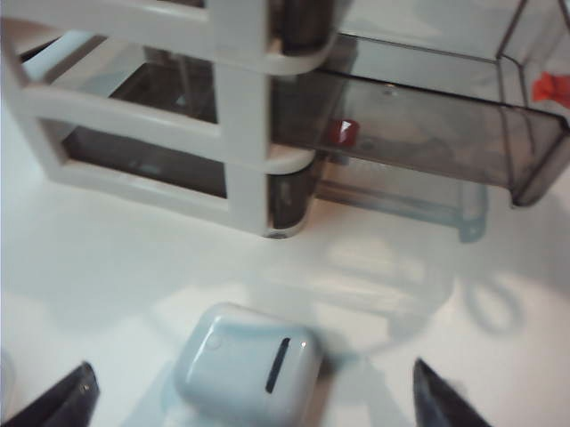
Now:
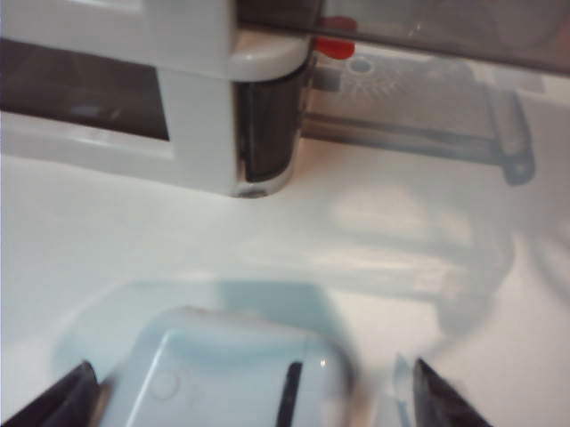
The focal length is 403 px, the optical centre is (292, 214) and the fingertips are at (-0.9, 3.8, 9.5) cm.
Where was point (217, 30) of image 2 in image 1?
[259, 147]
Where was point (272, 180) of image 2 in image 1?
[291, 228]
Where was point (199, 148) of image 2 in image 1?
[244, 206]
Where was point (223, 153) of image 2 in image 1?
[259, 211]
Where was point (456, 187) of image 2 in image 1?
[421, 241]
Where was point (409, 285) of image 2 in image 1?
[372, 304]
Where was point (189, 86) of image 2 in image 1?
[242, 173]
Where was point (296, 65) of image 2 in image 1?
[305, 164]
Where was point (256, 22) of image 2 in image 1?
[283, 141]
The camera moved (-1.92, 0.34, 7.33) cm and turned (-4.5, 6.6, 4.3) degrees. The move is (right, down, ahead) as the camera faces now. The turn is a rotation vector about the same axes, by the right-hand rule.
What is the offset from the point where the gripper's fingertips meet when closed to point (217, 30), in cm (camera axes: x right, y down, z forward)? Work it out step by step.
Same point in image 1: (259, 147)
Lens distortion: small
Corrected for the turn = (259, 147) rotated by (4.5, -6.6, -4.3) degrees = (204, 117)
Shift in y = 117 - 30 = 87 px
Pixels from centre = 117 - 214 = -97 px
Depth = (focal length × move down - pixels from centre × move ahead) / shift = (403 × 0.34 - (-97) × 7.33) / 87 = (137.02 - (-711.01)) / 87 = 848.03 / 87 = 9.7 cm
Right of the camera = (x - centre x) × depth / focal length = (217 - 292) × 9.7 / 403 = -1.8 cm
Down from the camera = (y - centre y) × depth / focal length = (30 - 214) × 9.7 / 403 = -4.4 cm
Offset = (right, down, depth) - fingertips = (-1.8, -4.4, 9.7) - (-0.9, 3.8, 9.5) = (-0.9, -8.2, 0.2) cm
If I closed now, would that point be between the fingertips? no
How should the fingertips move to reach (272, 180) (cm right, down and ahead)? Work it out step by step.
Same point in image 1: (291, 228)
Lens distortion: small
Corrected for the turn = (291, 228) rotated by (4.5, -6.6, -4.3) degrees = (244, 198)
Shift in x = 244 - 272 = -28 px
Pixels from centre = 244 - 292 = -48 px
Depth = (focal length × move right - pixels from centre × move ahead) / shift = (403 × (-1.92) - (-48) × 7.33) / (-28) = (-773.76 - (-351.84)) / (-28) = -421.92 / (-28) = 15.1 cm
Right of the camera = (x - centre x) × depth / focal length = (272 - 292) × 15.1 / 403 = -0.7 cm
Down from the camera = (y - centre y) × depth / focal length = (180 - 214) × 15.1 / 403 = -1.3 cm
Offset = (right, down, depth) - fingertips = (-0.7, -1.3, 15.1) - (-0.9, 3.8, 9.5) = (0.2, -5.1, 5.6) cm
If I closed now, would that point be between the fingertips? no
